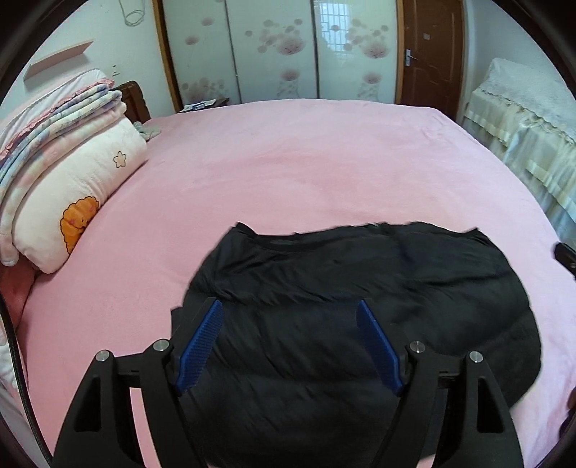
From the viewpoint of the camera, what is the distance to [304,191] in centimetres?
46.4

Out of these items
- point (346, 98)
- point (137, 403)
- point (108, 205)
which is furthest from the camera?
point (346, 98)

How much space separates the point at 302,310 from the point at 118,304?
33.7cm

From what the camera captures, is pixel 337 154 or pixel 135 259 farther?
pixel 337 154

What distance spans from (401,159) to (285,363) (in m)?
0.605

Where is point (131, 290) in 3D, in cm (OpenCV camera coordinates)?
(-28.1, 8.4, 32.4)

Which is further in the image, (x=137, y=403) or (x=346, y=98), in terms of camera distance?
(x=346, y=98)

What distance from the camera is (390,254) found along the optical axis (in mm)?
224

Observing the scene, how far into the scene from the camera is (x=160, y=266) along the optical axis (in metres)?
0.361

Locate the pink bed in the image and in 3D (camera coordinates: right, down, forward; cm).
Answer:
(288,162), at (0.3, -21.7, 56.1)

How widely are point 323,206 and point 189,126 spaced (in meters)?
0.962

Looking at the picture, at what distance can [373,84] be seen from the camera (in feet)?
4.712

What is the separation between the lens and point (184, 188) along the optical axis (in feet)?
1.735

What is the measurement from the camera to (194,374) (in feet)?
0.232

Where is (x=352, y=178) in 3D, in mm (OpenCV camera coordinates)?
(151, -152, 485)

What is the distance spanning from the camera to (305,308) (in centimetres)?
20.3

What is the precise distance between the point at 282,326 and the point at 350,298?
6.9cm

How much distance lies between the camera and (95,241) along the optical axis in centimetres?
42.8

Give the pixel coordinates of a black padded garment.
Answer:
(360, 274)
